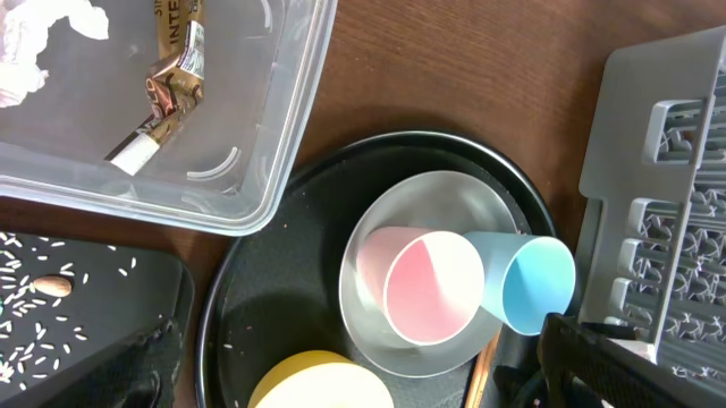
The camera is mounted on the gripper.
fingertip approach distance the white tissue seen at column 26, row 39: 137 millimetres.
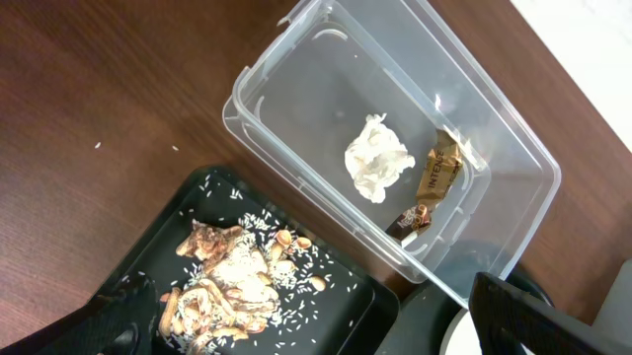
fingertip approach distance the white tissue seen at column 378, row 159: 250 millimetres.
